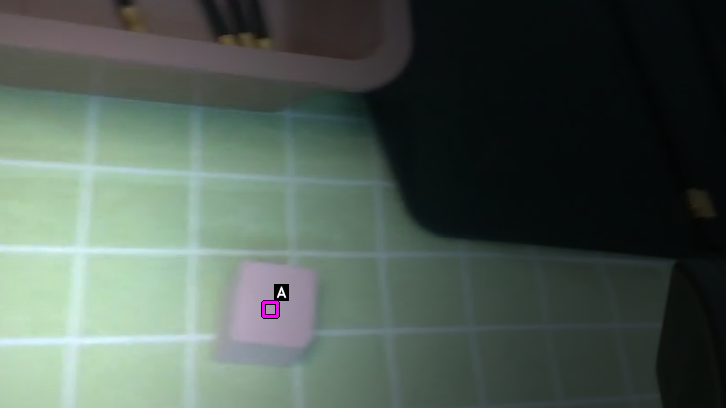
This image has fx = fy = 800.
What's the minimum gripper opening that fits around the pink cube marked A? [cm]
3.8
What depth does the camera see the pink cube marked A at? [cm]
33.9
